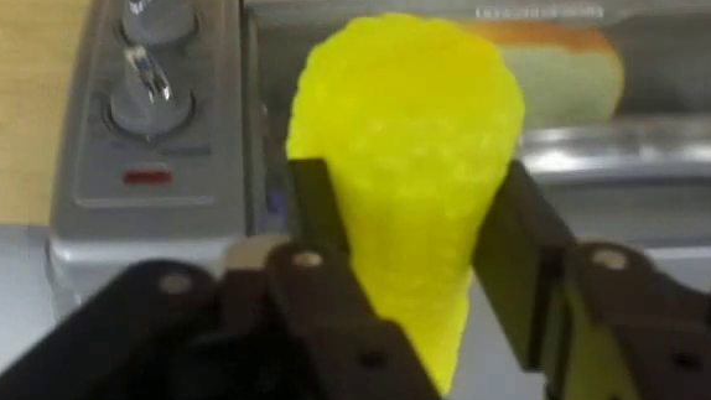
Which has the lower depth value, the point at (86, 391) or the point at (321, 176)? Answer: the point at (86, 391)
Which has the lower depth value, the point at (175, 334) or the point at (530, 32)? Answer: the point at (175, 334)
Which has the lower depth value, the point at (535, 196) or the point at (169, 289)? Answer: the point at (169, 289)
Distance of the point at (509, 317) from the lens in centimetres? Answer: 15.8 cm
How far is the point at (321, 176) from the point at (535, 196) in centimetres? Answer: 3.6 cm
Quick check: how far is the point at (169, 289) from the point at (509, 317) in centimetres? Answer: 6.5 cm
